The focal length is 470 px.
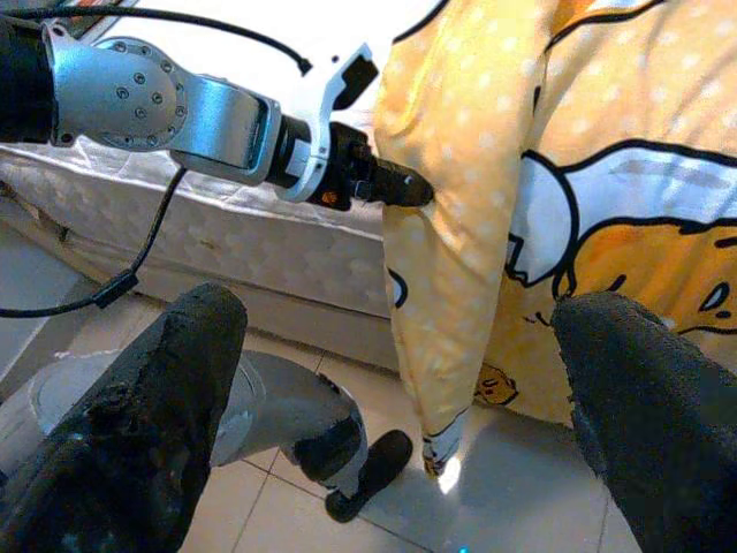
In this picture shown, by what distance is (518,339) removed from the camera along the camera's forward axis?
459 millimetres

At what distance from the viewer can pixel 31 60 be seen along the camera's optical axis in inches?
8.17

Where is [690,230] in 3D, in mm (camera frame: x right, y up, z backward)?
(215, 26, -306)

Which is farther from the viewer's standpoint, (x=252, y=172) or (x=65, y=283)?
(x=65, y=283)

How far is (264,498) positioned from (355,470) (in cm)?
31.7

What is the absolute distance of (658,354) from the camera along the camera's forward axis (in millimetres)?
71

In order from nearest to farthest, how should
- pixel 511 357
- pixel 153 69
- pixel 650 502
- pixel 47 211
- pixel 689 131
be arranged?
1. pixel 650 502
2. pixel 153 69
3. pixel 689 131
4. pixel 511 357
5. pixel 47 211

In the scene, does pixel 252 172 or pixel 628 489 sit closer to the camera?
pixel 628 489

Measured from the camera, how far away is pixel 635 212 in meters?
0.318

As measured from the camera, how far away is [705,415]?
0.197 ft

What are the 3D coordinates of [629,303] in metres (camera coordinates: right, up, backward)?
(0.049, -0.006, -0.087)

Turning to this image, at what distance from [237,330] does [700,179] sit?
32.0cm

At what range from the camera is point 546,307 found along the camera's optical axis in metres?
0.400

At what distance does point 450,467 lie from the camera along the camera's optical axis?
0.787 meters

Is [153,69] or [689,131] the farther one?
[689,131]

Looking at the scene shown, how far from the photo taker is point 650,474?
0.069 m

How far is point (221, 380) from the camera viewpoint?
0.084m

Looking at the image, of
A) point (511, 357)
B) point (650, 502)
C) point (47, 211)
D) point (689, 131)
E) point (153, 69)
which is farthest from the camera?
point (47, 211)

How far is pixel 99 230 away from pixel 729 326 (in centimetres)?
95.3

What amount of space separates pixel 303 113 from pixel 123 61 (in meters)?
0.108

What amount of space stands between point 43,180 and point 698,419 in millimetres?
980

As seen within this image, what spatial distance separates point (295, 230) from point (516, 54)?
0.325 meters

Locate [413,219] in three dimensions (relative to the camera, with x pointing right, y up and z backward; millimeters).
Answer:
(36, 40, -363)
